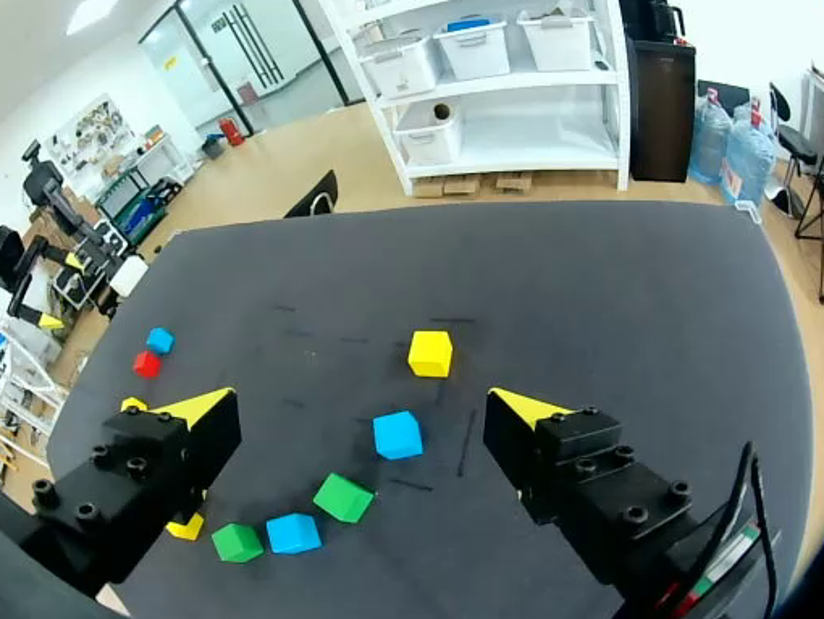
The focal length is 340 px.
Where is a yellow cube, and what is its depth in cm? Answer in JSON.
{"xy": [430, 357], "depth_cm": 27.5}
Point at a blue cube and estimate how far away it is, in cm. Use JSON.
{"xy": [398, 432], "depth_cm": 24.0}
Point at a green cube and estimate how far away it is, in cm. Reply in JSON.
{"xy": [340, 496], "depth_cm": 21.7}
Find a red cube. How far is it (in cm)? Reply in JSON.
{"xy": [146, 366], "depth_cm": 43.0}
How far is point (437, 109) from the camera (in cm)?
133.6
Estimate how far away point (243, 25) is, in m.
2.994
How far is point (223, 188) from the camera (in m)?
3.204
